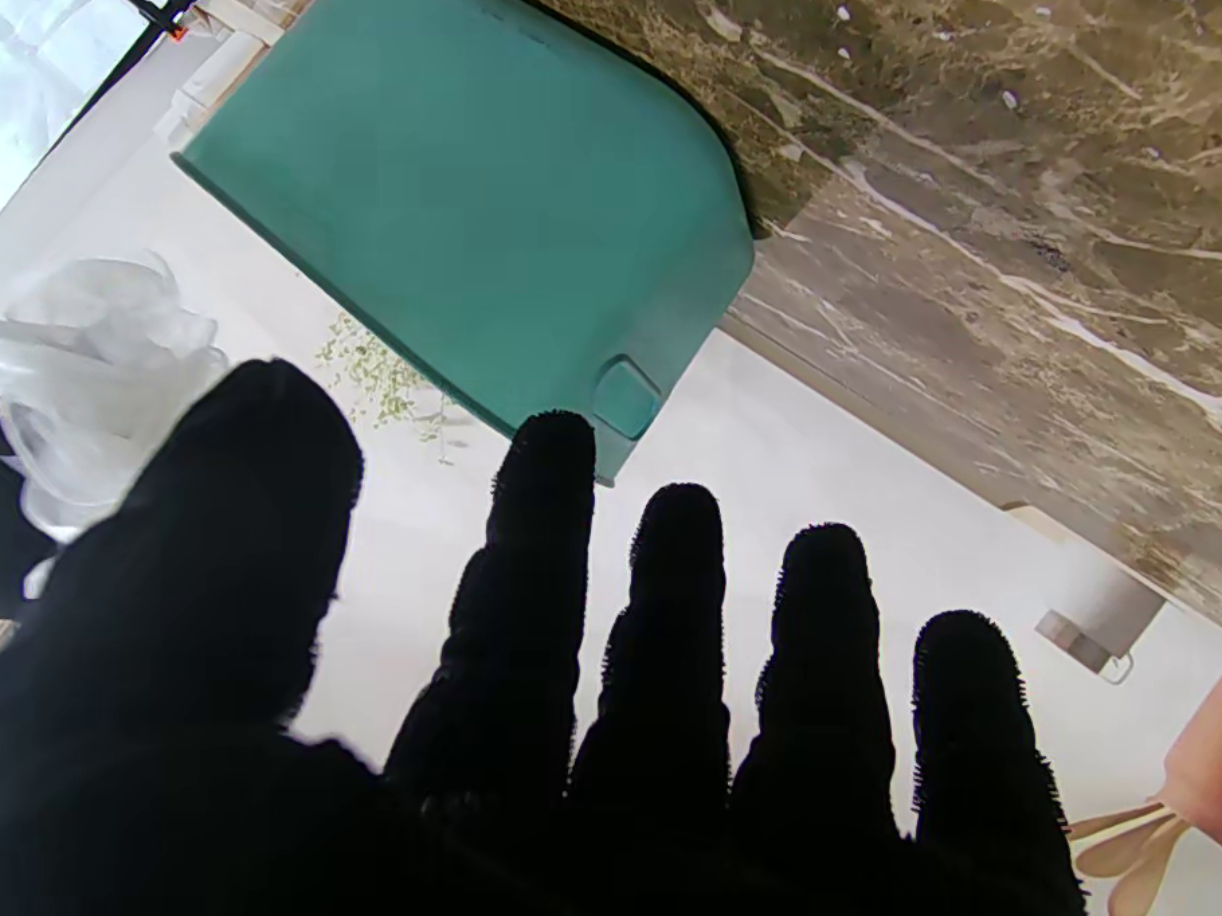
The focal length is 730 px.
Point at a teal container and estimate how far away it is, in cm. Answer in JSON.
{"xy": [481, 176], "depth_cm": 28.4}
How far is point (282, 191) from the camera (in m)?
0.30
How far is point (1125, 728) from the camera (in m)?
0.49
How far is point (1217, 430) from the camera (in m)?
0.25
